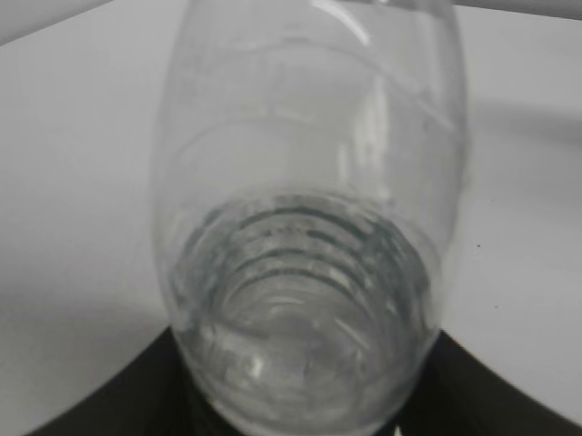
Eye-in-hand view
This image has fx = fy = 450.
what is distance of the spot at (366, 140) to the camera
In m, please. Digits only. 0.333
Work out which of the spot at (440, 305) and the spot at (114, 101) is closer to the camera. spot at (440, 305)
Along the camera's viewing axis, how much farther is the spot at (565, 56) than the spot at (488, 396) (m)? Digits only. 0.364
